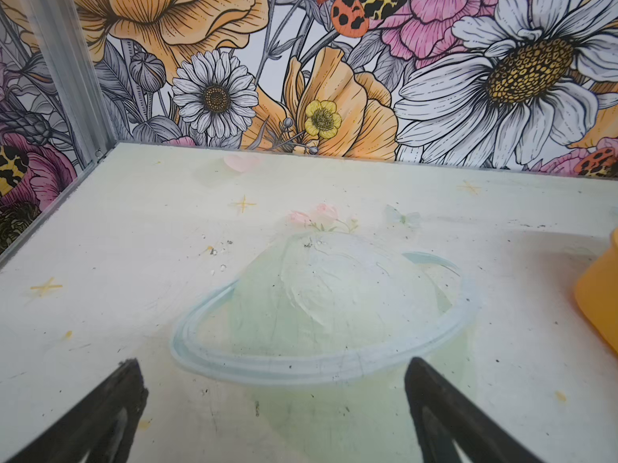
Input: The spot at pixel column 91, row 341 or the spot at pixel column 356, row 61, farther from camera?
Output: spot at pixel column 356, row 61
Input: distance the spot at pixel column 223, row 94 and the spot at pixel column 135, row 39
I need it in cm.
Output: 13.1
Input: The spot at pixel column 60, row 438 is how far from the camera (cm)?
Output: 5.7
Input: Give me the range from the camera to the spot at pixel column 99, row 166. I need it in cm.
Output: 34.4
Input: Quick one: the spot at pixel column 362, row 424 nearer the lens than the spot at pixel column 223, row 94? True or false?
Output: True
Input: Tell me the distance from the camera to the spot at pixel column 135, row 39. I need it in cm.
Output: 33.7
